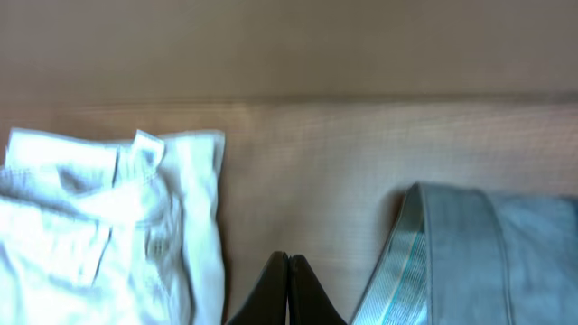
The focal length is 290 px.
Seen from the camera, the spot at pixel 46,182 lies at a depth of twenty-eight centimetres.
From the look of it, the spot at pixel 297,229 is twenty-nine centimetres from the camera.
Measured in 3D, the distance from the spot at pixel 85,115 to the spot at pixel 46,182 is eleven centimetres.
The z-distance from the camera to the spot at pixel 137,170 is twenty-seven centimetres.
The range from the camera to the spot at pixel 208,307 is twenty-five centimetres.
Comparing the spot at pixel 85,115 with the spot at pixel 158,33, the nearer to the camera is the spot at pixel 158,33.
